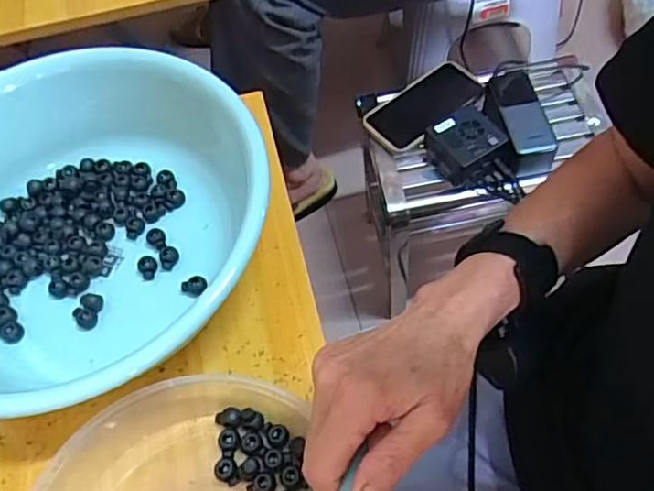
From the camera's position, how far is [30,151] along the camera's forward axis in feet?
1.781

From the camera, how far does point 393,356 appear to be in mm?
305

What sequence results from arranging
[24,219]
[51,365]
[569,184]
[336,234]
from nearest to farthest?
[569,184]
[51,365]
[24,219]
[336,234]

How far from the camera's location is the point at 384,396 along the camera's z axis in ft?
0.946

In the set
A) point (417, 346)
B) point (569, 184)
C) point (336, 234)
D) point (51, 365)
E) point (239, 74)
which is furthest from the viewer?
point (336, 234)

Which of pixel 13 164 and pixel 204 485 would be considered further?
pixel 13 164

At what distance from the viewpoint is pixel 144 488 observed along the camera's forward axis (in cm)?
42.7

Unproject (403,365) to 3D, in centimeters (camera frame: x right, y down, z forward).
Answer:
(3.8, 5.9, 30.0)

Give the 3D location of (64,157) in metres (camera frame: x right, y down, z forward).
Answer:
(-0.237, -0.080, 0.558)

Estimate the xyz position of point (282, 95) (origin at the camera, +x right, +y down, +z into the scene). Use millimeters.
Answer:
(-64, -213, 873)

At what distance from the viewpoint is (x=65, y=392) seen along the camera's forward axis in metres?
0.370

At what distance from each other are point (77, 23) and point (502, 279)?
0.586m

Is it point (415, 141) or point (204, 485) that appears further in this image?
point (415, 141)

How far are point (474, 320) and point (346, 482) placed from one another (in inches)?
4.32

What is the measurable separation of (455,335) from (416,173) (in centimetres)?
48.6

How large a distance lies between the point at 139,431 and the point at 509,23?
0.903m

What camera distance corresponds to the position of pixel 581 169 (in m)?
0.393

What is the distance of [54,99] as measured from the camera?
0.525 metres

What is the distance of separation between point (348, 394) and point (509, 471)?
10.70 inches

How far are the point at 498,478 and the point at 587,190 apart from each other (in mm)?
252

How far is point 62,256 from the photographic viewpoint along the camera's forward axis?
1.702 ft

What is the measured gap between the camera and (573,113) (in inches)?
32.17

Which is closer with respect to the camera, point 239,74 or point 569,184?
point 569,184
